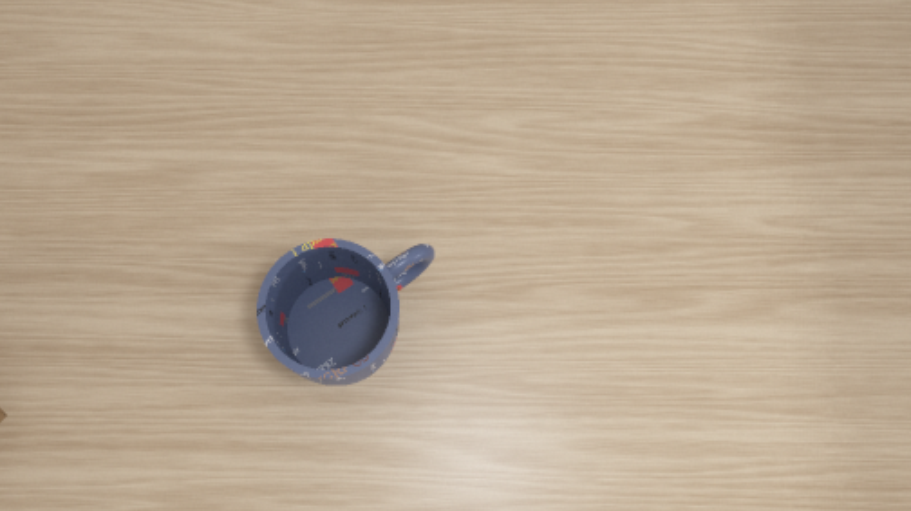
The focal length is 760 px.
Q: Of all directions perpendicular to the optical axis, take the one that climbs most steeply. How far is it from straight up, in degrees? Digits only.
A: 74
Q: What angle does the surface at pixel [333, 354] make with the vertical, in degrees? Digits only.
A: 90
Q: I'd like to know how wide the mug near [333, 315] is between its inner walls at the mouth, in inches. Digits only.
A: 2.7
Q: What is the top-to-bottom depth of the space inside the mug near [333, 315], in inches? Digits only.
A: 2.5
